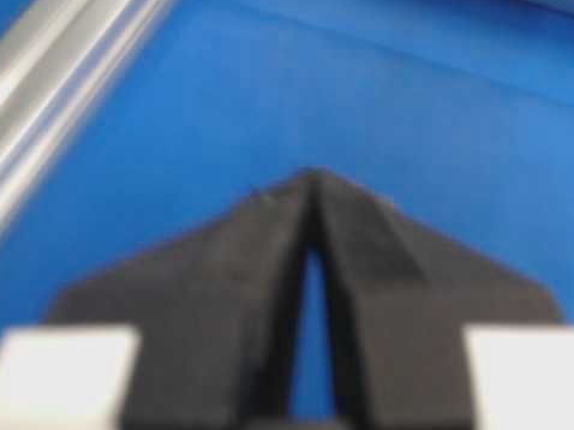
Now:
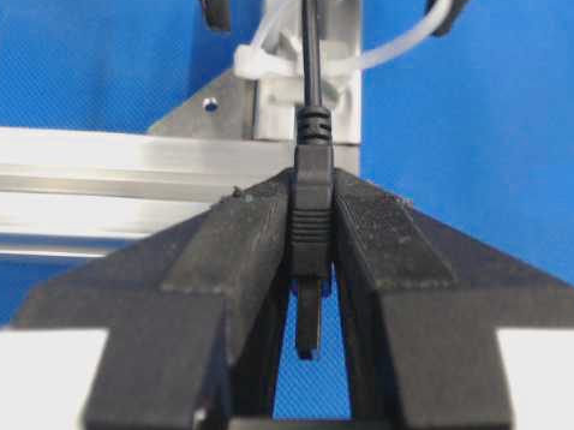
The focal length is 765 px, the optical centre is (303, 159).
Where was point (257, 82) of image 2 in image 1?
out of view
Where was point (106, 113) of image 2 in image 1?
out of view
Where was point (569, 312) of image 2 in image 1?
on the gripper
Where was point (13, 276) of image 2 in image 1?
out of view
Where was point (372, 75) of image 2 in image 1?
out of view
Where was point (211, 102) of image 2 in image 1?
out of view
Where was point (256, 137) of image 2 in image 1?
out of view
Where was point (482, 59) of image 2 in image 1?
out of view
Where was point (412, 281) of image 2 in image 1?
on the gripper
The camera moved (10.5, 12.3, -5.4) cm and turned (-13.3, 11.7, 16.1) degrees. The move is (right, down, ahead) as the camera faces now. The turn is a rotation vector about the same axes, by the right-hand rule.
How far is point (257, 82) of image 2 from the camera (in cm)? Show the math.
Match in image 1: out of view, so can't triangulate
Estimated depth ≈ 20.6 cm
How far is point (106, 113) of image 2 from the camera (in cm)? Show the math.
Match in image 1: out of view, so can't triangulate
Estimated depth ≈ 22.9 cm
